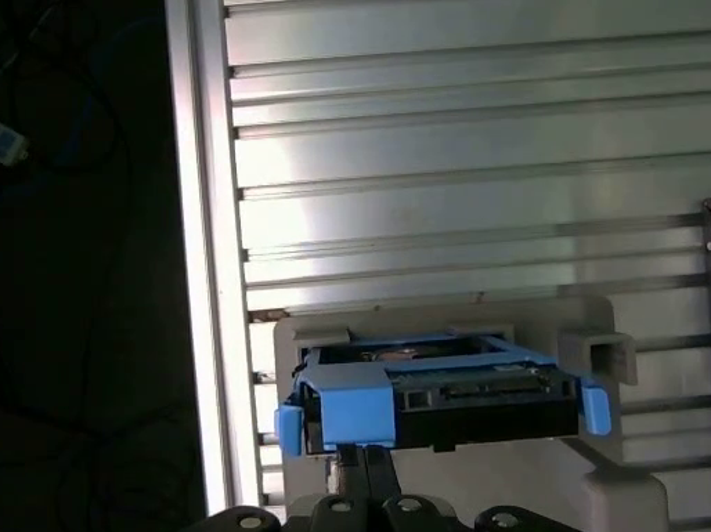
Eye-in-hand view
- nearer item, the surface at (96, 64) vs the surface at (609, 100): the surface at (609, 100)
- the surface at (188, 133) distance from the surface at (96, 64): 99 centimeters
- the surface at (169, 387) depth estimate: 117 centimeters
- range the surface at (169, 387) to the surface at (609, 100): 105 centimeters
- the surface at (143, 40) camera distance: 116 centimeters
